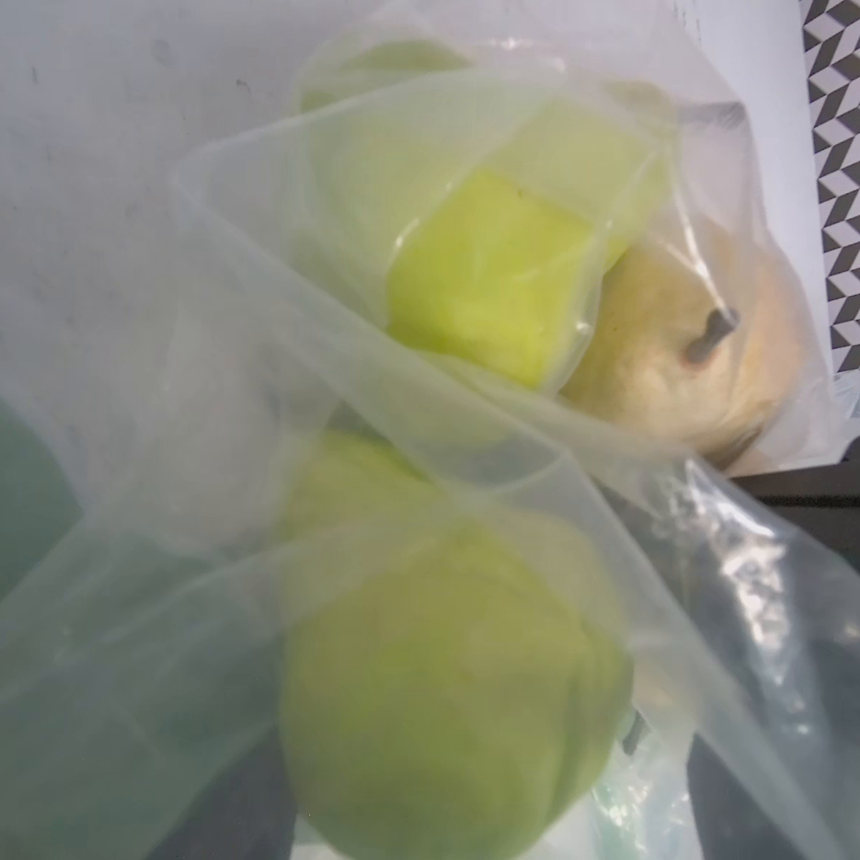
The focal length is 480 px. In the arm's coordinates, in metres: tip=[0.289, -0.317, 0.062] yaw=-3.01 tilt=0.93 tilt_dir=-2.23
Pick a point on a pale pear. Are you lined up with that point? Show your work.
Pale pear: at (671, 371)
Where the gripper would land, going straight down: (351, 674)
Offset right in the image ≈ 0.036 m
Offset up in the image ≈ 0.067 m
Image right, in the arm's axes = (cos(yaw), sin(yaw)) = (cos(-3.01), sin(-3.01)) = (-0.991, -0.131)
Image up, in the arm's axes = (-sin(yaw), cos(yaw)) = (0.131, -0.991)
Move = offset right · image right + offset up · image up = 0.036 · (-0.991, -0.131) + 0.067 · (0.131, -0.991) = (-0.027, -0.071) m
Target = tip + move = (0.289, -0.317) + (-0.027, -0.071) = (0.262, -0.388) m
Length of the move = √((-0.027)² + (-0.071)²) = 0.076 m
Lined up (within 0.02 m)? 0.076 ≥ 0.02, so no
